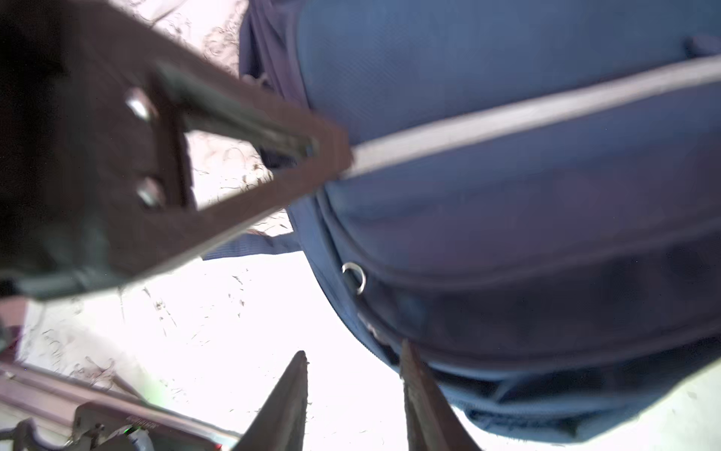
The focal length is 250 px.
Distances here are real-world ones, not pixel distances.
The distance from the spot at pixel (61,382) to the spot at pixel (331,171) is 50.7 centimeters.
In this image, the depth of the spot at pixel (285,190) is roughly 8.2 centimeters.
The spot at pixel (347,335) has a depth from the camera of 25.4 centimeters.
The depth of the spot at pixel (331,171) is 9.1 centimeters.
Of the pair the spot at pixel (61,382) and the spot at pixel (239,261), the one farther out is the spot at pixel (61,382).
